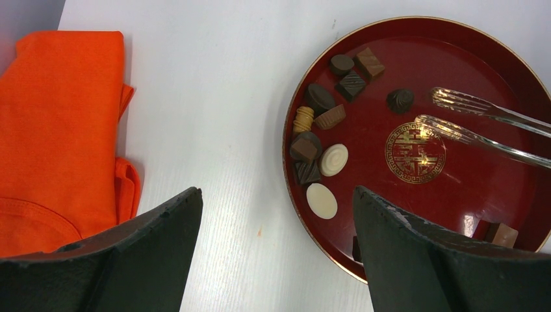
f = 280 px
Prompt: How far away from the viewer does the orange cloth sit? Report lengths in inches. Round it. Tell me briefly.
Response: The depth at the orange cloth is 12 in.

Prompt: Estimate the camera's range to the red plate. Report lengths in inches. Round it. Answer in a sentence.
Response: Relative to the camera, the red plate sits at a depth of 12 in.

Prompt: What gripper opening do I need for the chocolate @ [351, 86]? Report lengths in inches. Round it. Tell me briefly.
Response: The chocolate @ [351, 86] has a width of 1 in.

